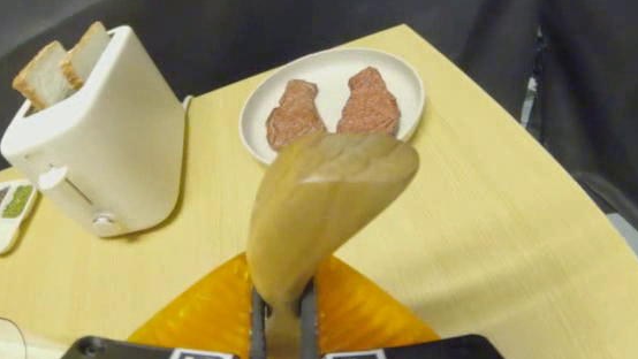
Prompt: Measure the white plate at [395, 71] to the wooden spoon at [326, 203], straight line. [cm] Reply in plain English.
Response: A string stretched from the white plate at [395, 71] to the wooden spoon at [326, 203] would measure 37.2 centimetres.

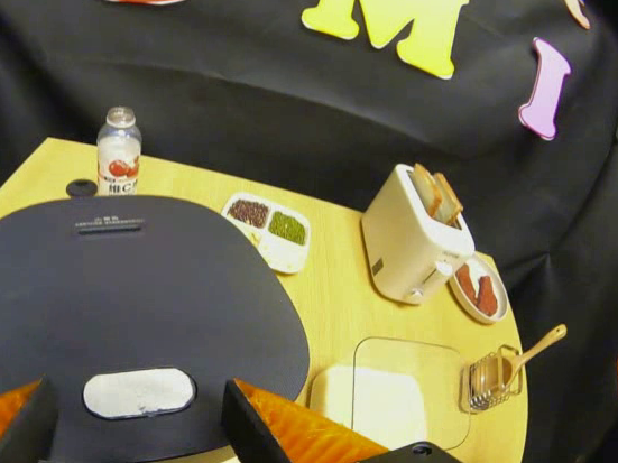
Prompt: Measure the spot at [372, 315] to the rice container at [390, 392], straight line. [cm] Reply in plain English.
Response: A string stretched from the spot at [372, 315] to the rice container at [390, 392] would measure 15.8 centimetres.

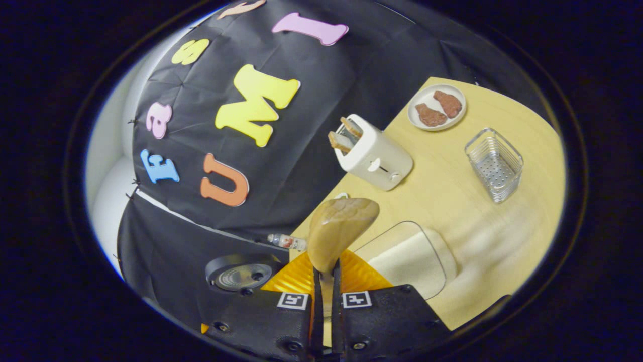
Prompt: Measure the table at [452, 201] to the spot at [458, 161], straight line. [cm] Reply in plain English.
Response: A string stretched from the table at [452, 201] to the spot at [458, 161] would measure 10.8 centimetres.

